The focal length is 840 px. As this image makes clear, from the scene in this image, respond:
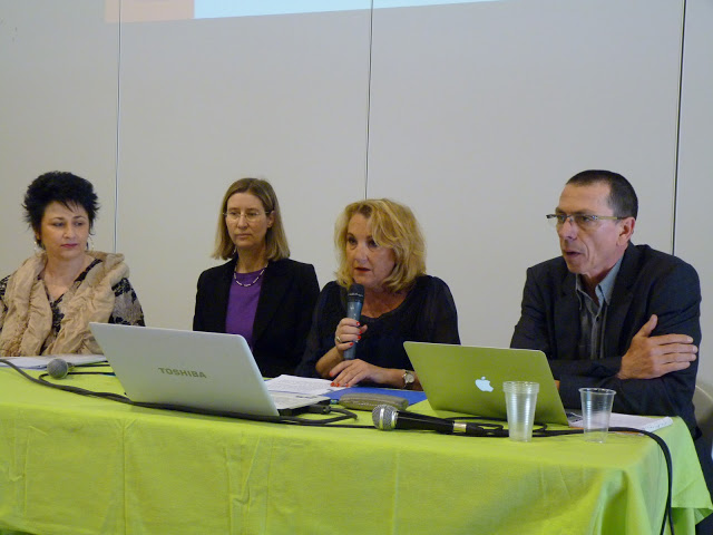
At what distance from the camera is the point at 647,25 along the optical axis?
3709 mm

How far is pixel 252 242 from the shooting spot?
335 centimetres

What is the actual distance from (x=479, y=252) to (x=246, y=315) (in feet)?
4.18

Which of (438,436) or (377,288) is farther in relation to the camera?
(377,288)

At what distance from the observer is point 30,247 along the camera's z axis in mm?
5172

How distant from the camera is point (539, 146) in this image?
154 inches

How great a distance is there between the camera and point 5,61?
207 inches

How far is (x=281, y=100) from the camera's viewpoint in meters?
4.48

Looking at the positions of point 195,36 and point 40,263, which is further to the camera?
point 195,36

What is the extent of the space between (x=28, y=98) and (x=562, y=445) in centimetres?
457

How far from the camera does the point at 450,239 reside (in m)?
4.11

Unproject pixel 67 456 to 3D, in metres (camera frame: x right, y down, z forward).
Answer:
(-0.60, 0.39, 1.75)

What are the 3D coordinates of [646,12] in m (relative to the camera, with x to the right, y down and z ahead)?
(1.28, -1.13, 3.71)

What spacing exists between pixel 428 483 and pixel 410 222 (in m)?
1.53

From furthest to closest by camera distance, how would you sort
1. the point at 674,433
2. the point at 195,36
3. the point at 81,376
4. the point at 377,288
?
the point at 195,36
the point at 377,288
the point at 81,376
the point at 674,433

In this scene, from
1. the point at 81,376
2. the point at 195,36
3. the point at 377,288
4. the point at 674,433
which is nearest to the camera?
the point at 674,433

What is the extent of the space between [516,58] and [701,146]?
931 millimetres

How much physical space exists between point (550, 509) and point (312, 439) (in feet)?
1.47

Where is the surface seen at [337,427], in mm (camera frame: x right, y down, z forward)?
(-39, 318, 1672)

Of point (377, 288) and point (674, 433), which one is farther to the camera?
point (377, 288)

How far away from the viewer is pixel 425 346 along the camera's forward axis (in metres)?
1.80

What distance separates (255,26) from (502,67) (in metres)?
1.40

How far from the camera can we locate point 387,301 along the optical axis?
2.84m
